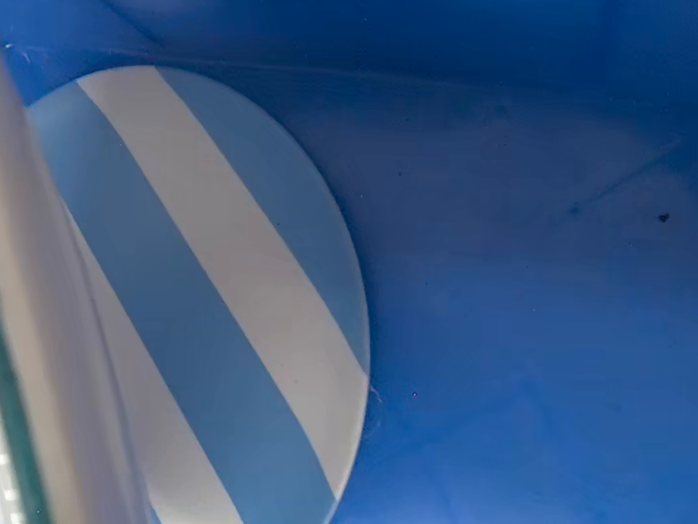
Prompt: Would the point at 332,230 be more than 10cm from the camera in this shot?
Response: yep

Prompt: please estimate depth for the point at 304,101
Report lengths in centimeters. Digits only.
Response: 23.9

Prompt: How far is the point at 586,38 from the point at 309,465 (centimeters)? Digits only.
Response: 13.5

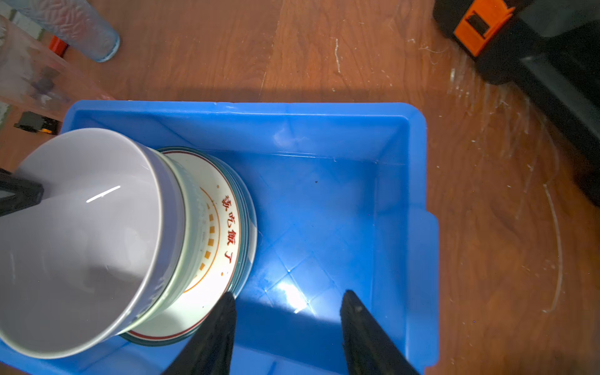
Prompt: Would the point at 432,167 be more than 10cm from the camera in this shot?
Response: yep

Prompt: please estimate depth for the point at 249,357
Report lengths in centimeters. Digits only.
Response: 22.1

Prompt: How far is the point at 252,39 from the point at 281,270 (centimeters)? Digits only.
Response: 32.2

